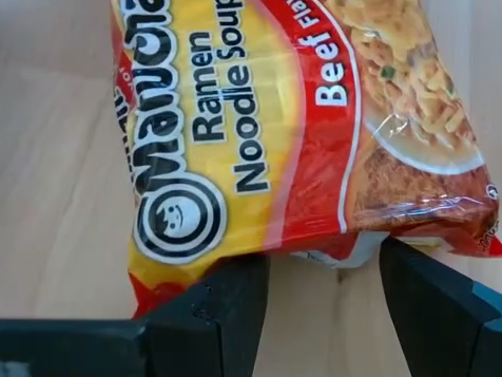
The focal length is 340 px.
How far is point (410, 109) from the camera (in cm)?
9.6
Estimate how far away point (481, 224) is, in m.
0.094
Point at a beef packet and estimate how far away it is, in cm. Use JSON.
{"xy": [300, 135], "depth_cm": 8.9}
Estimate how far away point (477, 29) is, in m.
0.159
